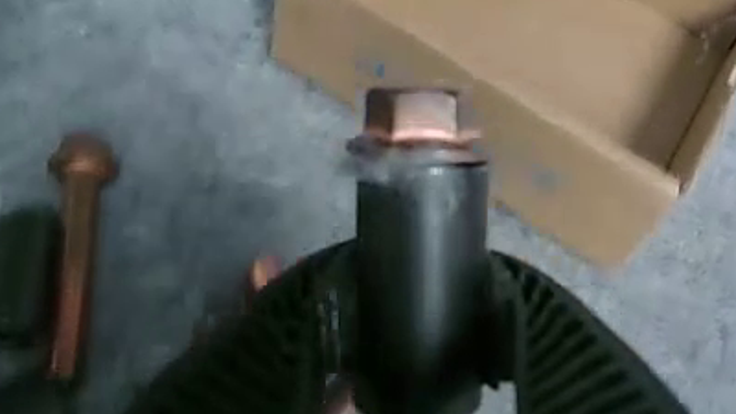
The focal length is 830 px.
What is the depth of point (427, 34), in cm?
27.1
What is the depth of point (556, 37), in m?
0.37
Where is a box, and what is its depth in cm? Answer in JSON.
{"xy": [536, 35], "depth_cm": 36.7}
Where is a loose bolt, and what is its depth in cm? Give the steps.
Position in the image: (76, 238)
Opposite edges: (81, 372), (83, 133)
Apparent span = √((83 − 81)² + (372 − 133)²) = 239 px
True span ≈ 7.3 cm
Distance = focal length × true span / apparent span = 830 × 7.3 / 239 = 25.4 cm
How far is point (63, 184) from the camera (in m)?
0.25
